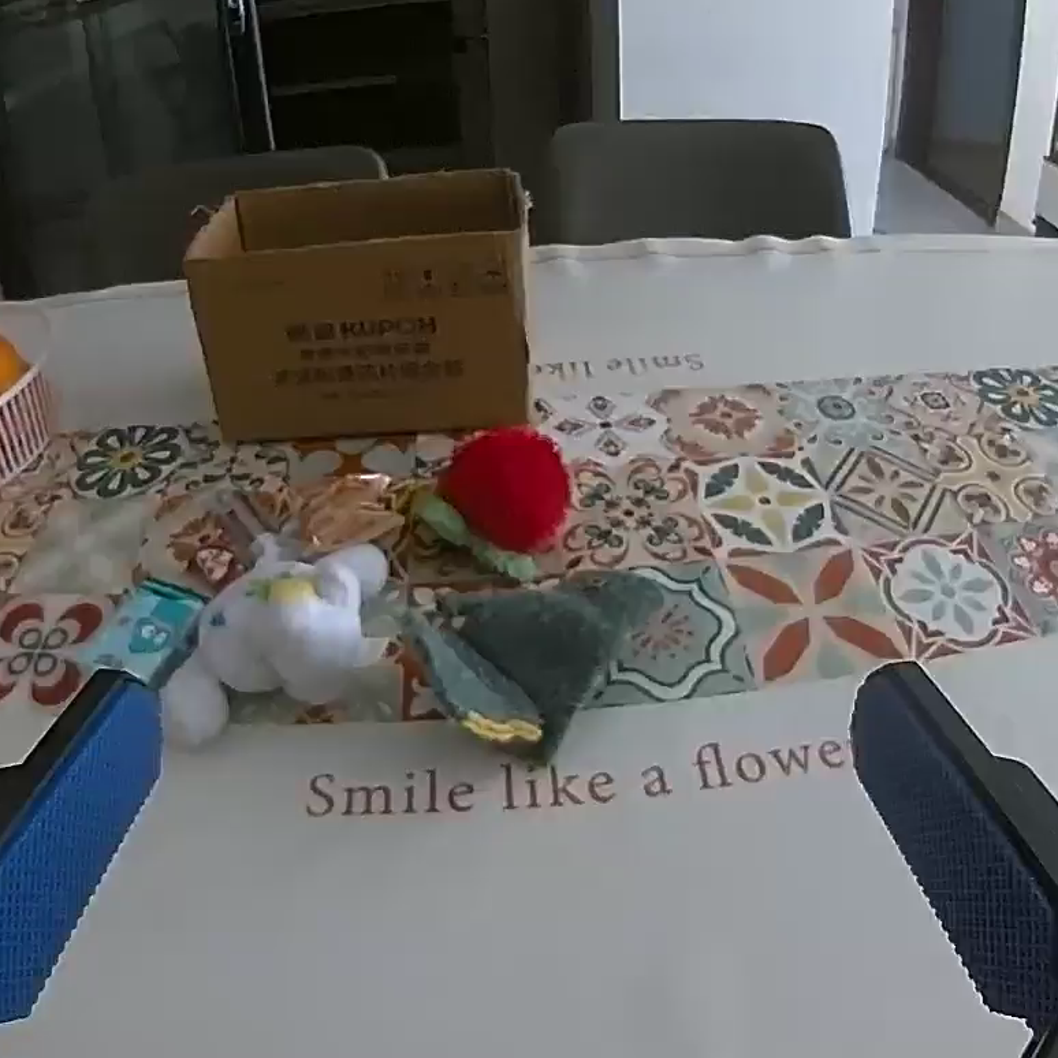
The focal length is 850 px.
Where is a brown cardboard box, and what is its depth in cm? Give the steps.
Pixel: (358, 306)
Edges: (196, 317), (524, 296)
Apparent span = √((524 − 196)² + (317 − 296)²) = 329 px
True span ≈ 22.4 cm
Depth = focal length × true span ÷ apparent span = 850 × 22.4 ÷ 329 = 57.9 cm
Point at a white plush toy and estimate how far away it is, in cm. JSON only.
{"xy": [283, 626], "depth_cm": 39.1}
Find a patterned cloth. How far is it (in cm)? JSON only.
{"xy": [830, 528], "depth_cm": 50.8}
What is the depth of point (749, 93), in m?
1.584
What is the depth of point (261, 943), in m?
0.307
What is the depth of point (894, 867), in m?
0.316
